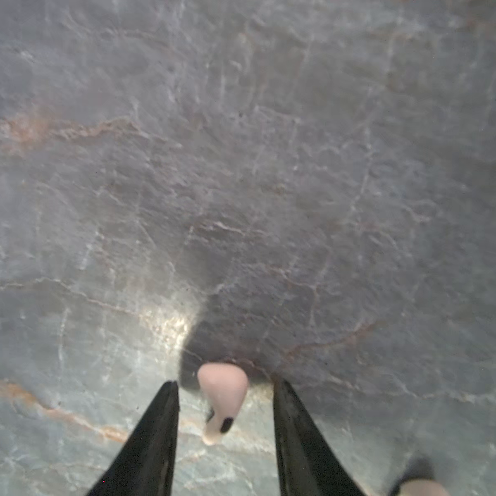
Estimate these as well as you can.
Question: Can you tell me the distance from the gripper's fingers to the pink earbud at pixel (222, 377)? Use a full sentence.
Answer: The pink earbud at pixel (222, 377) sits 8 millimeters from the gripper's fingertips.

